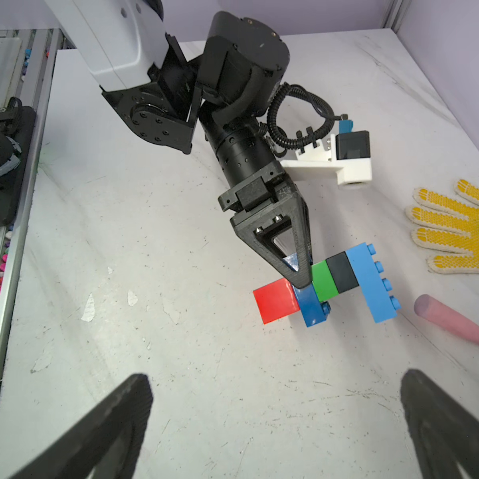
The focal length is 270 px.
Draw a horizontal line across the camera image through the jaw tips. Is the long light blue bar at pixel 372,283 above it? Yes.
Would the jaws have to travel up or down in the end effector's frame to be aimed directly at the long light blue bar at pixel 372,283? Down.
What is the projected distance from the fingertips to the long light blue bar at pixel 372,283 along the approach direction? 0.122m.
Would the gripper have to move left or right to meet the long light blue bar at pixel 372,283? Right.
